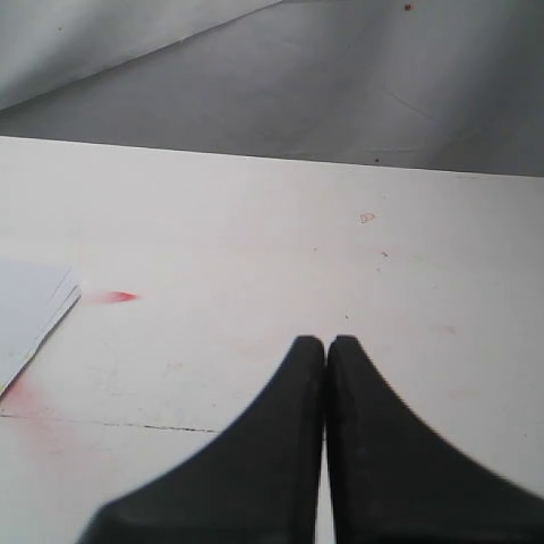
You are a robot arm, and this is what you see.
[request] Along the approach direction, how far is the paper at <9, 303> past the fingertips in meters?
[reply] 0.275 m
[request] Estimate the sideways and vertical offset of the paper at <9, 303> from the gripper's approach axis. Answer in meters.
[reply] left by 0.224 m, down by 0.108 m
